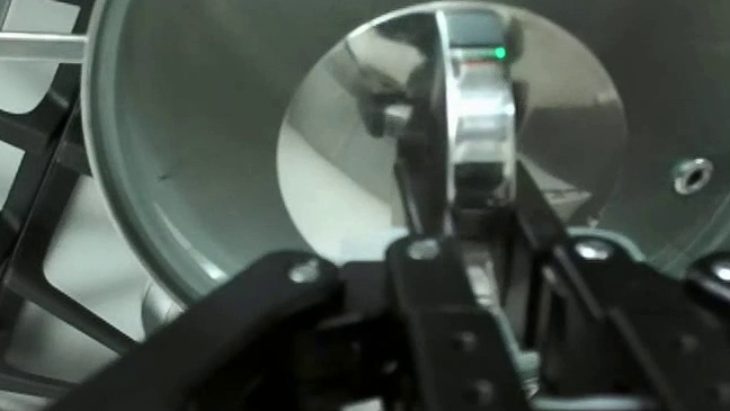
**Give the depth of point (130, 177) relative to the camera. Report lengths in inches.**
7.5

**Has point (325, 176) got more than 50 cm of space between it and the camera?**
no

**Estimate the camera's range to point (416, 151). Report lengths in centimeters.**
17.5

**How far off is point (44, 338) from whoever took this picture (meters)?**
0.454

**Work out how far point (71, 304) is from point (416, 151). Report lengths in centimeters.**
26.5

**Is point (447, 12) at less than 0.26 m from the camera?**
yes

